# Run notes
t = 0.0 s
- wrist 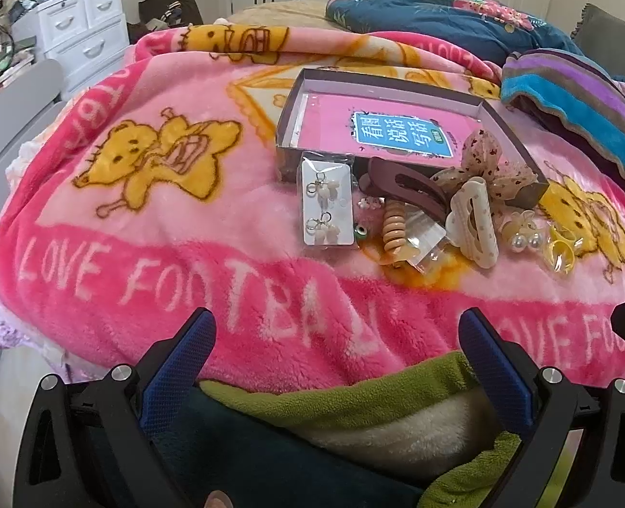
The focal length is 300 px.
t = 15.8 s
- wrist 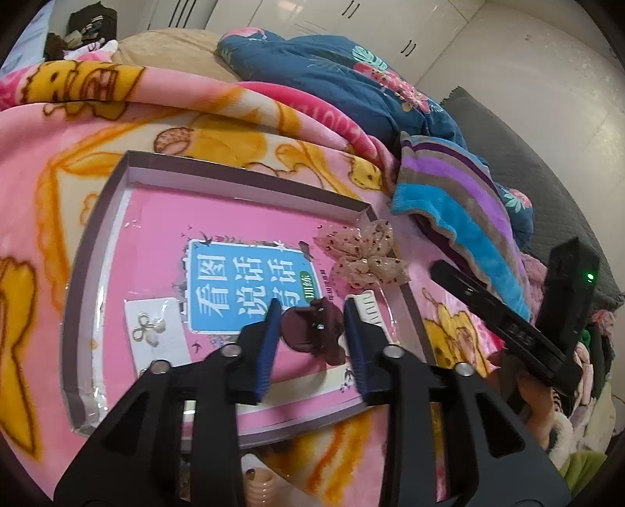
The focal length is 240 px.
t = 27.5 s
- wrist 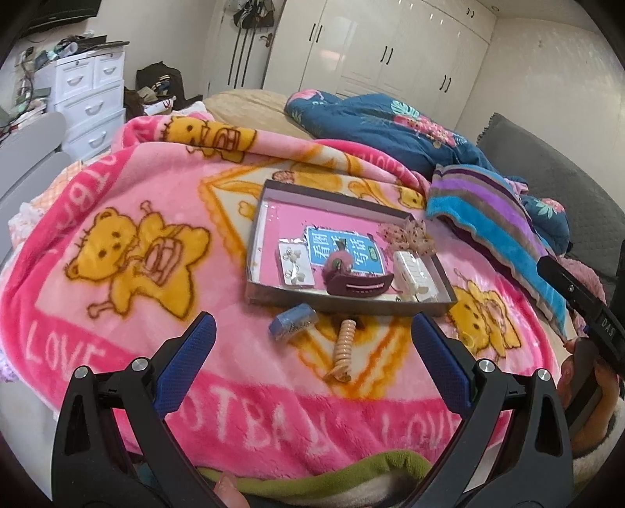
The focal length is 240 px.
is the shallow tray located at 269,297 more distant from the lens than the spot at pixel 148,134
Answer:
No.
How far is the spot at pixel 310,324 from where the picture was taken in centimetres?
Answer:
24
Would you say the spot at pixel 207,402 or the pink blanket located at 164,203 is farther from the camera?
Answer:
pink blanket located at 164,203
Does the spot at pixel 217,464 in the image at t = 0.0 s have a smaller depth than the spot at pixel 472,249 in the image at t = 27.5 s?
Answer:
Yes.
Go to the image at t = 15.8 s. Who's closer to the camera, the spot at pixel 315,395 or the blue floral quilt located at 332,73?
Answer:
spot at pixel 315,395
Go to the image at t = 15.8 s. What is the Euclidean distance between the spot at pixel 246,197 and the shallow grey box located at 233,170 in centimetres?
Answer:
4
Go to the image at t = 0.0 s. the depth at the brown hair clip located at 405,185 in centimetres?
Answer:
23
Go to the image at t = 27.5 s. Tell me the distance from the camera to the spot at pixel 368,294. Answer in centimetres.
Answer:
32
